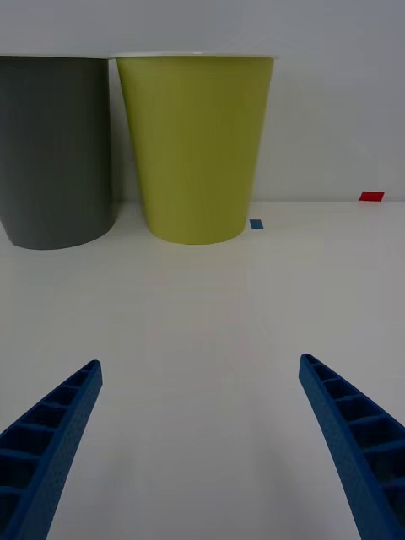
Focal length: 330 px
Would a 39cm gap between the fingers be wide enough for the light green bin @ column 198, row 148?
Yes.
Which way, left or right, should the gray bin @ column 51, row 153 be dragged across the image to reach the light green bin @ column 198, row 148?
Right.
